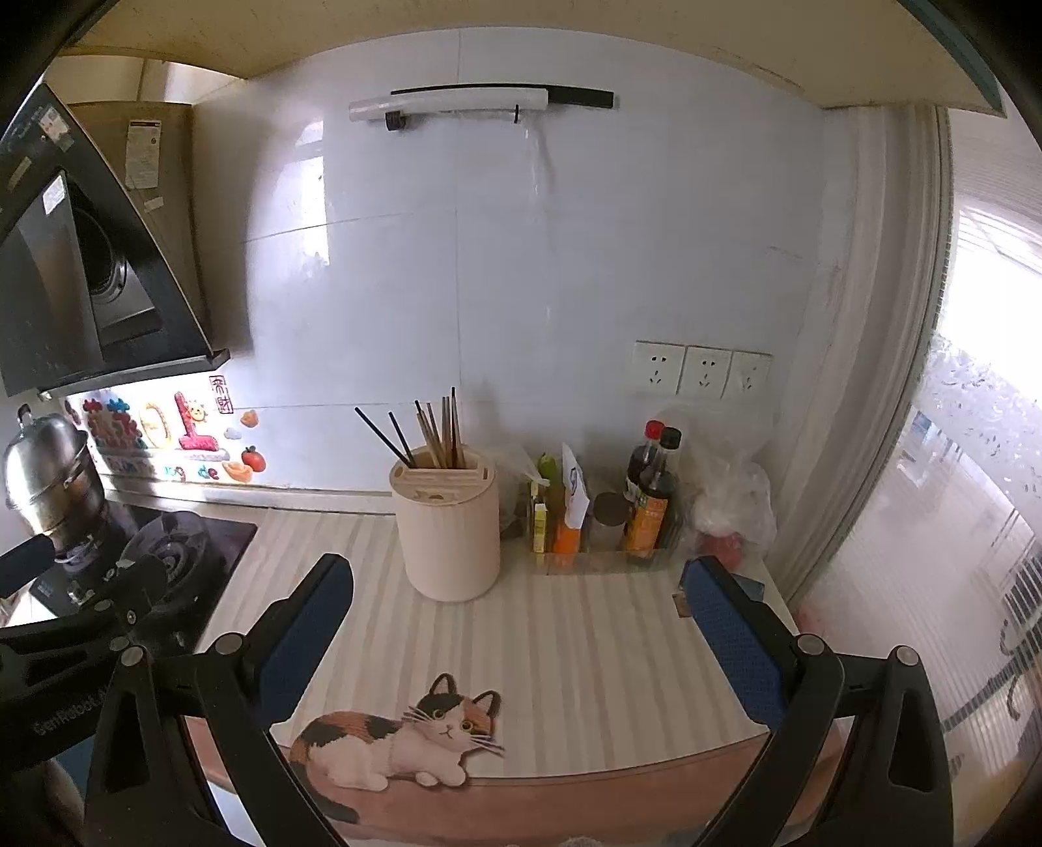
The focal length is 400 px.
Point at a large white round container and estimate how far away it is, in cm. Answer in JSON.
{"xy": [447, 513], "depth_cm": 44.7}
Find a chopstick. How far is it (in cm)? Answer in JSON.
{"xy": [385, 439], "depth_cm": 60.8}
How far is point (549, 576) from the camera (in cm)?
58.3
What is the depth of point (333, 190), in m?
0.405
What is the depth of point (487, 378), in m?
0.563
